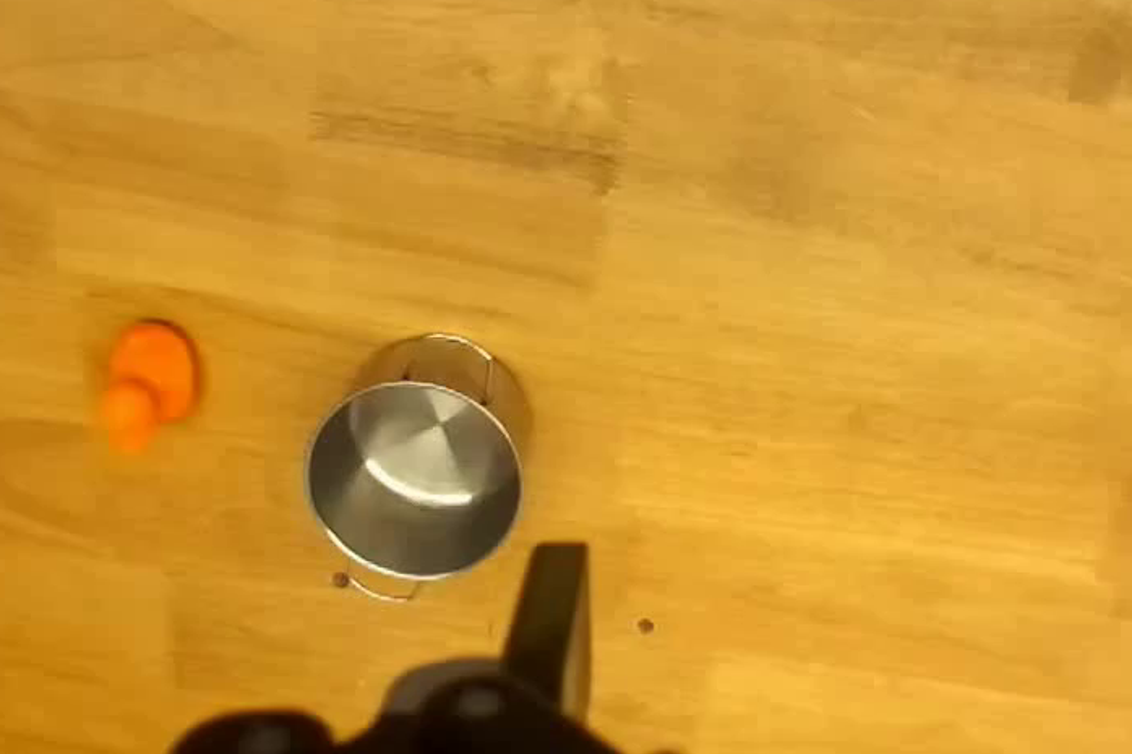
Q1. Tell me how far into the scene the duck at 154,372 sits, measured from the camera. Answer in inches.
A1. Somewhere near 20.9 in.

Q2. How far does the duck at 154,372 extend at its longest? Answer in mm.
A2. It's about 60 mm long.

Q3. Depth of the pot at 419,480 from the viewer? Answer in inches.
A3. Approximately 23.0 in.

